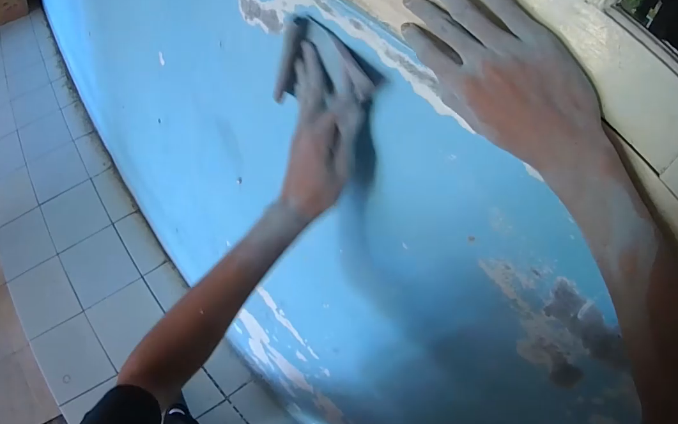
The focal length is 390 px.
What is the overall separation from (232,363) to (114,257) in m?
0.684

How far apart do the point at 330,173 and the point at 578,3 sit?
0.253m

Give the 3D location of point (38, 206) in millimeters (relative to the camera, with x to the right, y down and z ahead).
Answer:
(-1450, 29, 1502)

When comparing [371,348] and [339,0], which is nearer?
[339,0]

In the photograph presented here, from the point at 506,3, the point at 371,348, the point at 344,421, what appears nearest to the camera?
the point at 506,3

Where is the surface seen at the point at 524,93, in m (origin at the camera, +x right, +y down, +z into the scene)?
(0.112, -0.067, 0.209)

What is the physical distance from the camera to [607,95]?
199 millimetres

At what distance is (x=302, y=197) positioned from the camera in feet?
1.206

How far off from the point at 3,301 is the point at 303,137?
2.113 metres

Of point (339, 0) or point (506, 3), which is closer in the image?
point (506, 3)

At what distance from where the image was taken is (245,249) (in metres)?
0.364

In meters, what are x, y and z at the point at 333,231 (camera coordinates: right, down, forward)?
(-0.007, 0.025, 0.512)

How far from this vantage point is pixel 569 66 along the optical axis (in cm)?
19.6

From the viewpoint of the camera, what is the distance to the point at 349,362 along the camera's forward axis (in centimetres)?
68.8

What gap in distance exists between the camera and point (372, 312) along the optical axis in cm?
53.0

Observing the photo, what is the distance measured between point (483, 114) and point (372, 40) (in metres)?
0.134

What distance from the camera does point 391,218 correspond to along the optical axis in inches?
16.29

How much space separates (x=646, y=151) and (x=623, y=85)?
0.047m

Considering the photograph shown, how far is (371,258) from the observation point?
473mm

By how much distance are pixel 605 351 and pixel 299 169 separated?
33.8 cm

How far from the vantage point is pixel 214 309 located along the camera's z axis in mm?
354

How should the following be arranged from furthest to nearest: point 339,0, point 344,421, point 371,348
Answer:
point 344,421 → point 371,348 → point 339,0
